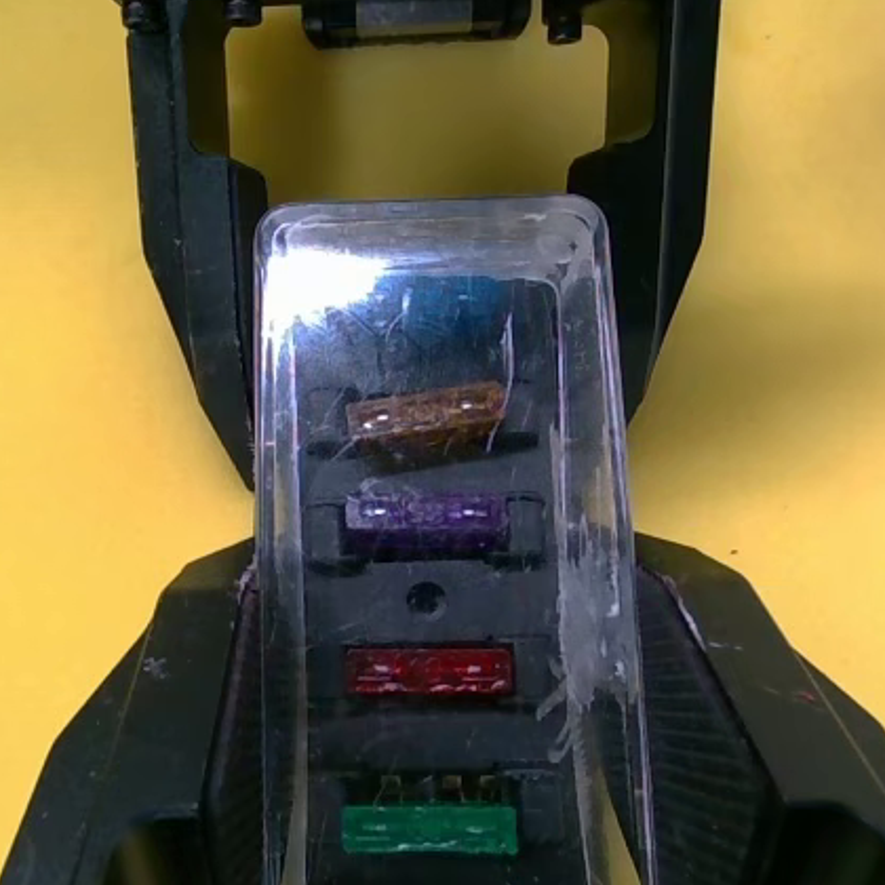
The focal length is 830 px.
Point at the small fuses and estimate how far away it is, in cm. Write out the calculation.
Pixel: (428, 673)
Opposite edges: (346, 671), (513, 671)
Size in pixels = 513 − 346 = 167 px
Physical size ≈ 1.7 cm
Depth = focal length × physical size / size in pixels = 830 × 1.7 / 167 = 8.4 cm
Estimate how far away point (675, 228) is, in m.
0.107
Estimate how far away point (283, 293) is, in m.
0.092
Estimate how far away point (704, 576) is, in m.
0.080
